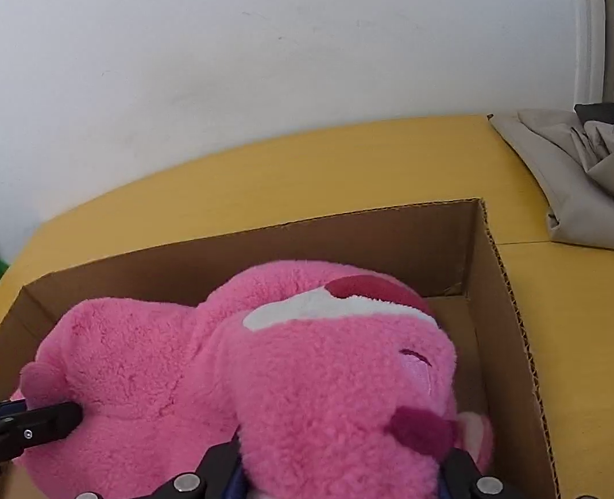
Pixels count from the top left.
camera to pixel (452, 91) distance pls
Report lengths in centimeters. Close to 56.4 centimetres.
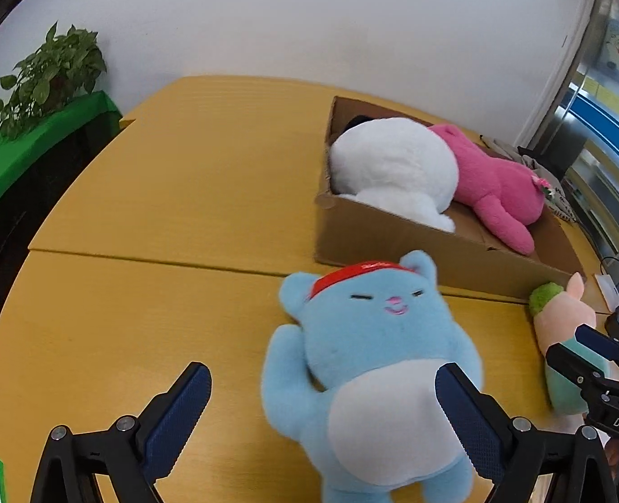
camera to pixel (402, 132) distance pls
Report lengths in centimeters. Close to 27.3 centimetres.
